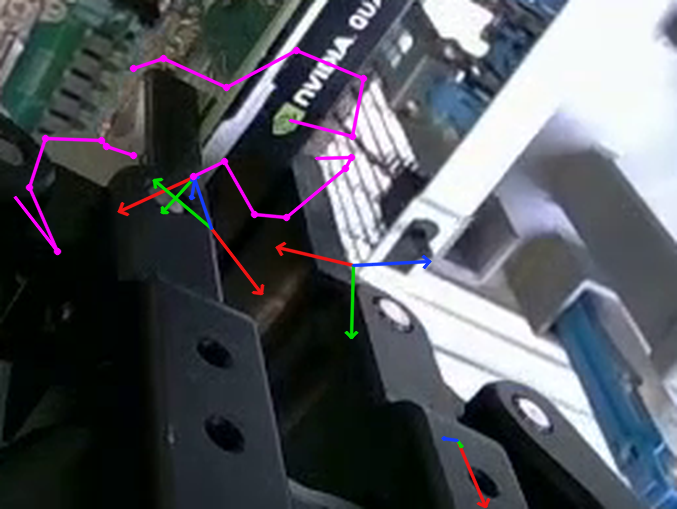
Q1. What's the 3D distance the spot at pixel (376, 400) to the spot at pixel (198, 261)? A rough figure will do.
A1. 1 inch

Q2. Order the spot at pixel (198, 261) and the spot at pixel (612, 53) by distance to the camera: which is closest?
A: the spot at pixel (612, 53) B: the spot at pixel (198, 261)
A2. B

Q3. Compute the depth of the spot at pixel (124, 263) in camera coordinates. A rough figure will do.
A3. 4 inches

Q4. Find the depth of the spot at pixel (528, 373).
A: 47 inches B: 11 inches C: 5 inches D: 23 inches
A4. D

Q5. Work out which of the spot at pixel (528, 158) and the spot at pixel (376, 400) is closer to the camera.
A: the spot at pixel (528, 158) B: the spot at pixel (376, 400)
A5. B

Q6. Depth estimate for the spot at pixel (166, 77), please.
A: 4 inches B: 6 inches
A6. B

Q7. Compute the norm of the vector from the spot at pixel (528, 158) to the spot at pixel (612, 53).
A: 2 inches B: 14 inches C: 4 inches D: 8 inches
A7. A

